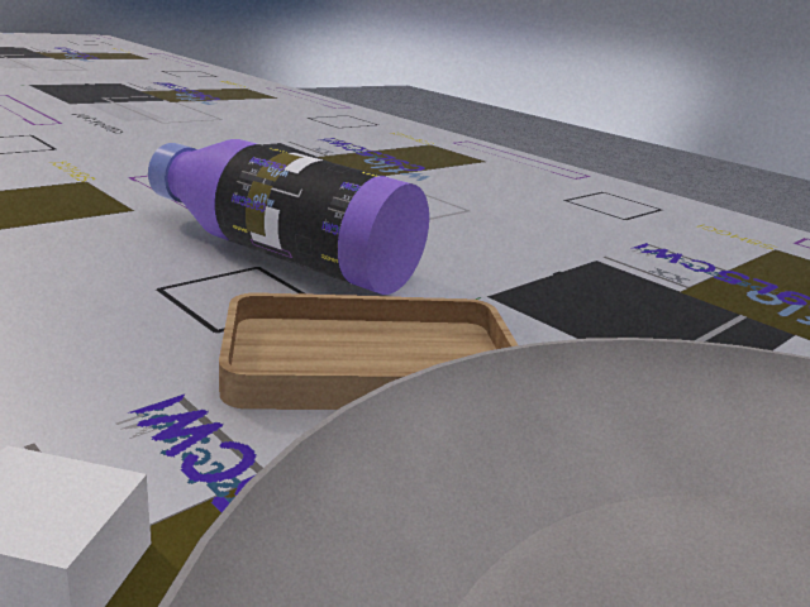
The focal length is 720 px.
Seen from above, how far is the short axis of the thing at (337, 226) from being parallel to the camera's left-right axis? about 60 degrees
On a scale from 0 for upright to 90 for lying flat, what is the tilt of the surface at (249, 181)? about 35 degrees
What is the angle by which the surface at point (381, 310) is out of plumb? about 0 degrees
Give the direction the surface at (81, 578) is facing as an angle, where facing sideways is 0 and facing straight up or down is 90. about 0 degrees
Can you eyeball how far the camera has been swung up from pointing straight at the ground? about 66 degrees
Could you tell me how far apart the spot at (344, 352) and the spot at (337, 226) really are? about 6 cm
